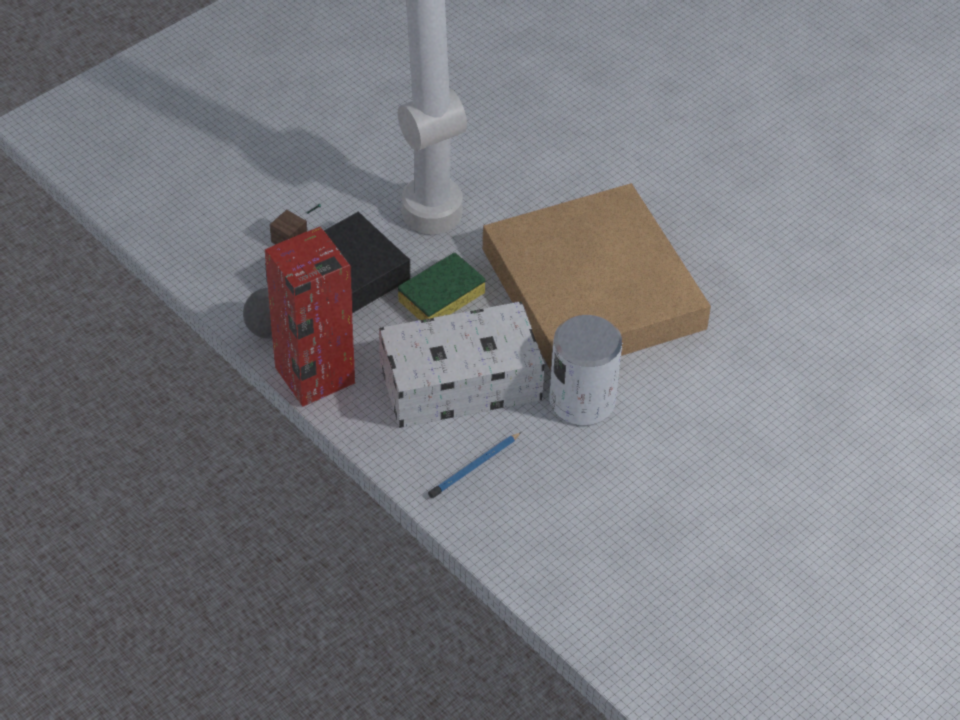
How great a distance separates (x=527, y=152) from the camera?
2521 mm

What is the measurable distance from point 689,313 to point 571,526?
306mm

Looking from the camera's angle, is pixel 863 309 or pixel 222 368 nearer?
pixel 863 309

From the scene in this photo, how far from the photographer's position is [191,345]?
333.4cm

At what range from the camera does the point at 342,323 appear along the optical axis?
2187mm

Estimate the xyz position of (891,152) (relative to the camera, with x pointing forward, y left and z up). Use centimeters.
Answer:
(253.4, -51.6, 26.0)

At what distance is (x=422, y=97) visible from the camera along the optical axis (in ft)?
7.485

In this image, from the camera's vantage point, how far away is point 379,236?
2.374m

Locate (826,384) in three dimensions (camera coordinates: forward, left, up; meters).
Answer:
(2.290, -0.392, -0.028)

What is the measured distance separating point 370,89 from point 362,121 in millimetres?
60

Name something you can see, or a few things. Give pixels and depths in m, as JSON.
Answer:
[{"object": "box", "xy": [311, 315], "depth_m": 2.149}, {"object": "sponge", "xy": [441, 288], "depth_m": 2.337}]

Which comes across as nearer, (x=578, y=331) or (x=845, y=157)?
(x=578, y=331)

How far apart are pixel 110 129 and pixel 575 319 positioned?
702 millimetres

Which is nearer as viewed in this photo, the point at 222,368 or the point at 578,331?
the point at 578,331

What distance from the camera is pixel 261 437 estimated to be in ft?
10.546

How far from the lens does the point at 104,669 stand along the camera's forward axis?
2.936 metres

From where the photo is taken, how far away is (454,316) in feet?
7.408

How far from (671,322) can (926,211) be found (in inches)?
15.50
